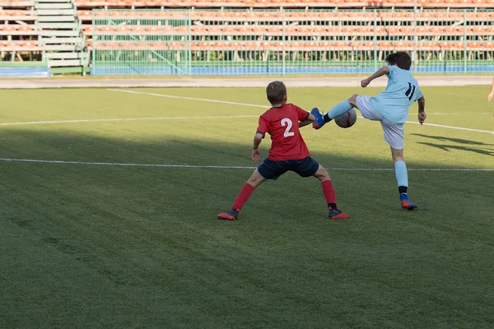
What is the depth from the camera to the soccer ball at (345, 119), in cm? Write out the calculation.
Edge pixels: (336, 124), (356, 112)
Actual size across the line of sight ≈ 22.6 cm
Size in pixels = √((356 - 336)² + (124 - 112)²) = 23 px
Focal length ≈ 1900 px
Depth = focal length × actual size / size in pixels = 1900 × 22.6 / 23 = 1867.0 cm
